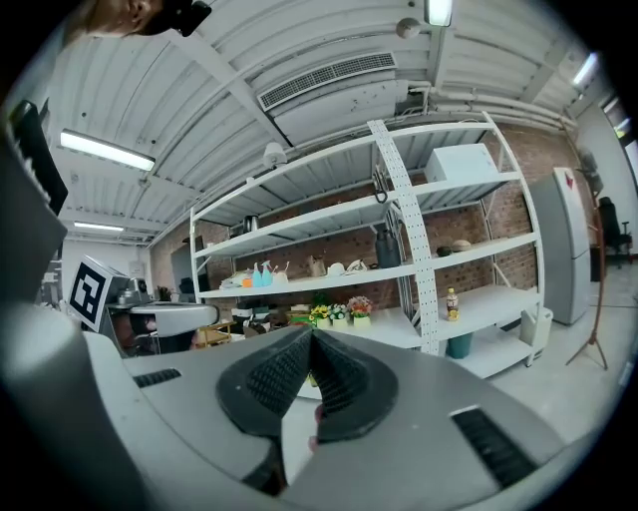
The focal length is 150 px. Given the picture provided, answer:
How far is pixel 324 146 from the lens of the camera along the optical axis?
1587 millimetres

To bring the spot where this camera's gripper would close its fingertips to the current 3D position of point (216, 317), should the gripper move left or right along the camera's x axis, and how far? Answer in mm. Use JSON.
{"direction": "left", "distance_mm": 118}

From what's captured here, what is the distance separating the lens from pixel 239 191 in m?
1.149

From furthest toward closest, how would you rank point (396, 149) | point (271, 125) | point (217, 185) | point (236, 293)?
1. point (217, 185)
2. point (271, 125)
3. point (236, 293)
4. point (396, 149)

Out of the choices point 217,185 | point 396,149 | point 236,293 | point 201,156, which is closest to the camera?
point 396,149

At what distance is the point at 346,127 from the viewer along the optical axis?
4.505 ft

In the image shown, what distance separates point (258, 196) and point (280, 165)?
0.359m

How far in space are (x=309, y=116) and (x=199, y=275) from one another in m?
2.188

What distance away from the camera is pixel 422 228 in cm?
71.1

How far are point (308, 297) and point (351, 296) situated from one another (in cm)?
46.7

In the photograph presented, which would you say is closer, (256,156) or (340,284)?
(340,284)

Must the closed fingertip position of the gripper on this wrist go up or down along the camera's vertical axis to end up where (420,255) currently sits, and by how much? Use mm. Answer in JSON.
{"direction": "up", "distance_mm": 53}

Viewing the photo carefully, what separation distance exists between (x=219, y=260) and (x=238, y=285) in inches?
38.51

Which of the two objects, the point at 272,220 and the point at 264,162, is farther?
the point at 272,220

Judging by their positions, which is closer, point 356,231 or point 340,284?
point 340,284

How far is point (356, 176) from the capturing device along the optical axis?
128.9 centimetres

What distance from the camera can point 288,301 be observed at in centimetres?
172.1

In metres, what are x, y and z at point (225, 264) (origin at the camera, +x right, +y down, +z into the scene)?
(-1.330, 0.136, 2.106)

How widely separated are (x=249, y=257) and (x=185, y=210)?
2.105m

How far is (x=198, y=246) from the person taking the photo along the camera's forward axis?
158.2 cm

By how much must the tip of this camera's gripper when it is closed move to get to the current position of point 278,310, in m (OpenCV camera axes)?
(-0.341, 0.496, 1.335)

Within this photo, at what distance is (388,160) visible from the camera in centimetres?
76.6

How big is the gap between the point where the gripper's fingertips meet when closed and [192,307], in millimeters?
143

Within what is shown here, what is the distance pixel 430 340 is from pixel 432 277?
36.9 centimetres

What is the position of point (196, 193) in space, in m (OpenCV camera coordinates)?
(-2.293, -1.238, 2.413)

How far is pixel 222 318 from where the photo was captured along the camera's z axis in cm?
210.9

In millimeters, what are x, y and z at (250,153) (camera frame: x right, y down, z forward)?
(-921, -1511, 1877)
